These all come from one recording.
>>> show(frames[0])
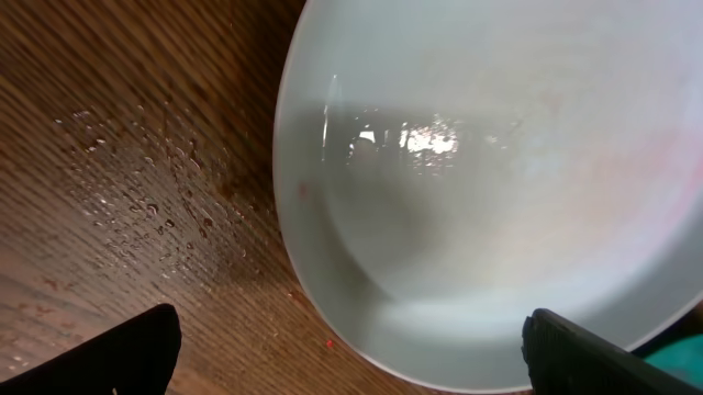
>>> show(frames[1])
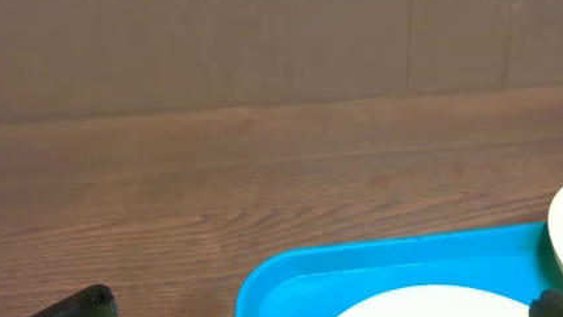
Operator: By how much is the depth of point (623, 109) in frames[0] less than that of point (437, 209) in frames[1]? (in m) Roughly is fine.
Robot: 0.24 m.
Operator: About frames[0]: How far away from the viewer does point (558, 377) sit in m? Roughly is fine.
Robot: About 0.08 m.
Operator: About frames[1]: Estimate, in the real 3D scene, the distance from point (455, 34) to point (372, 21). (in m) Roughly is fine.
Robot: About 0.12 m.
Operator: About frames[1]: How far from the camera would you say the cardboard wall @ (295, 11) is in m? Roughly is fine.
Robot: About 0.56 m.
